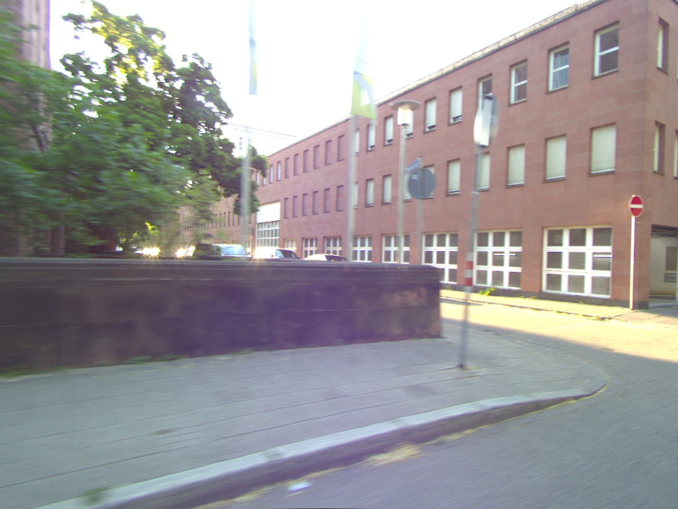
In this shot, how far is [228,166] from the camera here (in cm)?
1622

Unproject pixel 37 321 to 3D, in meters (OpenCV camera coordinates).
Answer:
(-3.15, 0.67, 4.25)

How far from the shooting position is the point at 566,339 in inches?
311

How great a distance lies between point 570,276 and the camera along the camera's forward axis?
14416 millimetres

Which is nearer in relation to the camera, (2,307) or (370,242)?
(2,307)

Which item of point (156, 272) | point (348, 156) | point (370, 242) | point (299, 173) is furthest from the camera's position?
point (299, 173)

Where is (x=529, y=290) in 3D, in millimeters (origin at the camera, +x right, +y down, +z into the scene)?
(6873, 1269, 15367)

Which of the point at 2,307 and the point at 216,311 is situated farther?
the point at 216,311

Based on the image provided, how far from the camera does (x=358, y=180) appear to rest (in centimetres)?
2417

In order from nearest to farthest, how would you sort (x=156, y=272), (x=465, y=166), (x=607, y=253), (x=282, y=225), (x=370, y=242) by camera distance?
(x=156, y=272)
(x=607, y=253)
(x=465, y=166)
(x=370, y=242)
(x=282, y=225)

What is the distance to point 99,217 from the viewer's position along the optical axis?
6744 mm

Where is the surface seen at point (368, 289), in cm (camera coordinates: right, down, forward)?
(45, 52, 654)

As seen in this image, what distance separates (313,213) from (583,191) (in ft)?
57.2

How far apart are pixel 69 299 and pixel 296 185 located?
26.7 m

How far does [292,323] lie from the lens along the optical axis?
5810mm

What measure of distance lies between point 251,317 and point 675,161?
15710 mm

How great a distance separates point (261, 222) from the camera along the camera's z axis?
36452mm

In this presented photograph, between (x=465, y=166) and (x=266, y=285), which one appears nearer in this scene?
(x=266, y=285)

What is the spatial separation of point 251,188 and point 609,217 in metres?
12.2

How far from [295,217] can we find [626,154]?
21404mm

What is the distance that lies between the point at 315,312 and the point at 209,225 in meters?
5.30

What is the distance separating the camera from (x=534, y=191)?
15.3 meters

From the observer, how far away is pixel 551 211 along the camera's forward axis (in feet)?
48.5
